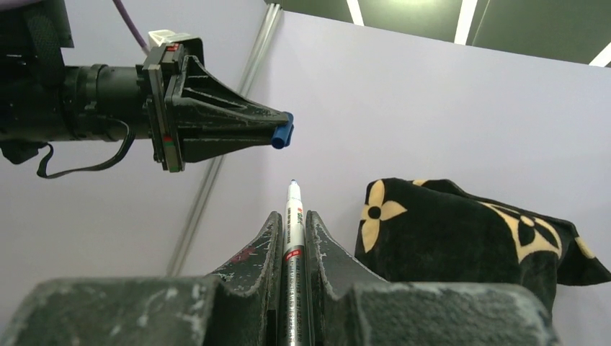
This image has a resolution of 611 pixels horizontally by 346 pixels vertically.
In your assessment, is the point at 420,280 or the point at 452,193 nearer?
the point at 420,280

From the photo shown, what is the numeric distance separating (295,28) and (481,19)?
23.90 inches

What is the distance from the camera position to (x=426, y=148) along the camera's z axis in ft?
2.573

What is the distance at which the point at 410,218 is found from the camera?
2.023 feet

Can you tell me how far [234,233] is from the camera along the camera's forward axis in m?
0.921

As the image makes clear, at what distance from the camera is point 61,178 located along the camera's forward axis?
0.594 meters

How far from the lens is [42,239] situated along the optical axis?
597mm

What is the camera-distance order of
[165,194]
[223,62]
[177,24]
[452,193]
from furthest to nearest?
[223,62] → [165,194] → [177,24] → [452,193]

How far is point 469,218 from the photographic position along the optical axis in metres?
0.572

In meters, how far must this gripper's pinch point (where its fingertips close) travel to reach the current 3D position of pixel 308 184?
0.723

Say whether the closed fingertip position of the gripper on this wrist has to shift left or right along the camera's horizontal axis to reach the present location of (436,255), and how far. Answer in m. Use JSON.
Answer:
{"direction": "right", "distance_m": 0.236}

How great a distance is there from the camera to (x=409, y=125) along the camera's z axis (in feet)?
2.656

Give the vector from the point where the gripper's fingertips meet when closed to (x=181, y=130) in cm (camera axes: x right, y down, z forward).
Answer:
(-8.7, -5.3, 7.9)

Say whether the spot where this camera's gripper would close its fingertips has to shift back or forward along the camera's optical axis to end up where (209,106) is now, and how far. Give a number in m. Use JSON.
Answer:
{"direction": "forward", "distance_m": 0.069}

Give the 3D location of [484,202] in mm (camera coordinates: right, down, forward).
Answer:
(352, 56, 610)

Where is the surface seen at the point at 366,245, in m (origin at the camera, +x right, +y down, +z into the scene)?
(0.131, 0.154, 0.676)

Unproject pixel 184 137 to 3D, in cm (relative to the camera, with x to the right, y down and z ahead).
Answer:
(-9.1, -2.8, 23.3)

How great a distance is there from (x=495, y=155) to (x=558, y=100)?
180mm

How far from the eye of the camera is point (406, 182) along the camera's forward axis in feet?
2.238

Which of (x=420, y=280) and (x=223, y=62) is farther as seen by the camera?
(x=223, y=62)

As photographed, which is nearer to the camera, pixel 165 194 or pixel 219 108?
pixel 219 108

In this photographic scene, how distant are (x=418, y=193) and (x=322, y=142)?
33.3 centimetres

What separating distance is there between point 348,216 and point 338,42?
20.50 inches

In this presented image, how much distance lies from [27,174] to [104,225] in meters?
0.204

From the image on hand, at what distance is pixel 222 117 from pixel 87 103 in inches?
3.90

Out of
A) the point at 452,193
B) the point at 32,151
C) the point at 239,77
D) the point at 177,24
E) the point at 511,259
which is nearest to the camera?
the point at 32,151

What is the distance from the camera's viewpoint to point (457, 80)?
31.05 inches
